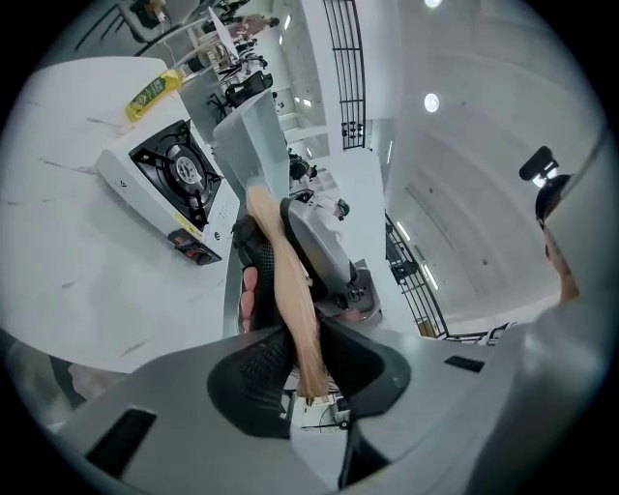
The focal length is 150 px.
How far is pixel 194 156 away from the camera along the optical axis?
291mm

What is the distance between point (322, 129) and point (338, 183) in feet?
6.080

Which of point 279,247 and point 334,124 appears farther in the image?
point 334,124

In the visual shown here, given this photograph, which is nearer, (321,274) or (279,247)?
(279,247)

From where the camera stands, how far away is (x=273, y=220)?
10.3 cm

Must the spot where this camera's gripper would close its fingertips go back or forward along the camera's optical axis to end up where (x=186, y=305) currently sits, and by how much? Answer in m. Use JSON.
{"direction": "forward", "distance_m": 0.158}

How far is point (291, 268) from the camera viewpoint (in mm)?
90

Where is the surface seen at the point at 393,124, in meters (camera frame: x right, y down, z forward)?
(2.764, -4.041, 3.559)

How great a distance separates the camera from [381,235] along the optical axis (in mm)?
2545

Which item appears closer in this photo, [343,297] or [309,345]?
[309,345]

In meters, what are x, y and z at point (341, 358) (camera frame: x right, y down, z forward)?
(0.021, 0.070, 0.077)

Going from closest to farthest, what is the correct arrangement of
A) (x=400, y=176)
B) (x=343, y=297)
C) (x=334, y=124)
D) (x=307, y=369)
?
(x=307, y=369)
(x=343, y=297)
(x=334, y=124)
(x=400, y=176)

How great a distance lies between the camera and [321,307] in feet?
0.467

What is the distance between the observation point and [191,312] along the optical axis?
0.278 m

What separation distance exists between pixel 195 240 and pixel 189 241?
1.5 cm

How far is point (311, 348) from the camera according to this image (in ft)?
0.297

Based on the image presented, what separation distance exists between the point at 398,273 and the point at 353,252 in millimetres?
2197

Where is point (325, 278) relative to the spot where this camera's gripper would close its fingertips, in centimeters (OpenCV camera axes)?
(0.6, -2.7, 1.0)

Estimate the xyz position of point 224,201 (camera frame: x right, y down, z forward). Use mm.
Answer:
(-270, -146, 421)

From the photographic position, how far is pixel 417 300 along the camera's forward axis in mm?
3341

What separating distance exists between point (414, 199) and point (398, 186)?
89.3cm

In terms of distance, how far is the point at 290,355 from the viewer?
0.094 meters

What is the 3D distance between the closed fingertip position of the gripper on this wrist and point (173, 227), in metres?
0.324

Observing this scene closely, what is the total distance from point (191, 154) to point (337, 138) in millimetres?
4644

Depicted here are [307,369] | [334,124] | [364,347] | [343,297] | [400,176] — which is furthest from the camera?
[400,176]

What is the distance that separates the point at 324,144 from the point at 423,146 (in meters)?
3.381

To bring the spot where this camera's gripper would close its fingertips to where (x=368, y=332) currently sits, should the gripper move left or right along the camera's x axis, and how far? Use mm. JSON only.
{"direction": "right", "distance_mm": 27}
